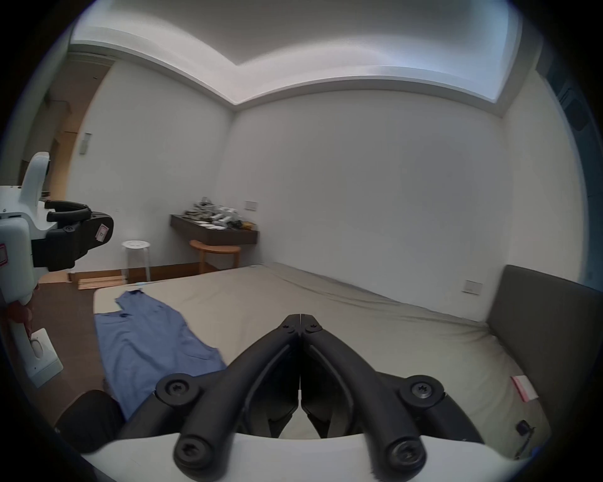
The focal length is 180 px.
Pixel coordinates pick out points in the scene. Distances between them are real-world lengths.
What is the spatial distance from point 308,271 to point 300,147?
1.196m

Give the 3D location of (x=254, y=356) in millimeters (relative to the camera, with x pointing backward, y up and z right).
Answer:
(-67, -51, -21)

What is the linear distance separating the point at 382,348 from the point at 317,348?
76.5 centimetres

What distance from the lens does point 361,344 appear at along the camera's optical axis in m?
0.653

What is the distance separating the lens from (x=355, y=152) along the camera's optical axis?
4.430 ft

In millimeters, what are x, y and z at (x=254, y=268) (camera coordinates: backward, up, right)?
(-1377, -219, -376)

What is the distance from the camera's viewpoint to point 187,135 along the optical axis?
1.627 meters

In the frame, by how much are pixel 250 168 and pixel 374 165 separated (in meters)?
1.339

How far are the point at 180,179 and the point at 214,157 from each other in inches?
22.09

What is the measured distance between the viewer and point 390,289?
1242mm

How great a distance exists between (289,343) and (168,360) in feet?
1.823

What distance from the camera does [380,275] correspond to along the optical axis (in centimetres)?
128.1

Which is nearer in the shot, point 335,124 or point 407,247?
point 407,247

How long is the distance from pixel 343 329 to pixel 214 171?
2361 mm

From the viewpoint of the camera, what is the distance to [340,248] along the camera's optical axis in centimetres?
143.3

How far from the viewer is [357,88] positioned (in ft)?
4.150

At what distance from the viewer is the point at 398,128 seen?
1.161 meters

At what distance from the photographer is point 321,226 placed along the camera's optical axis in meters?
1.511

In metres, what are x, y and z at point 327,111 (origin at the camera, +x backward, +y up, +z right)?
(-1.444, 1.280, 0.256)

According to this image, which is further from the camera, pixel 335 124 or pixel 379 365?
pixel 335 124

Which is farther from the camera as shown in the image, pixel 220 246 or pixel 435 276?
pixel 220 246

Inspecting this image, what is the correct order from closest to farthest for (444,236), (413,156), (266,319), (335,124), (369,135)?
(266,319)
(444,236)
(413,156)
(369,135)
(335,124)

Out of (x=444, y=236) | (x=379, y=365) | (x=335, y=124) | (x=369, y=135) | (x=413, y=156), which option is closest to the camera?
(x=379, y=365)
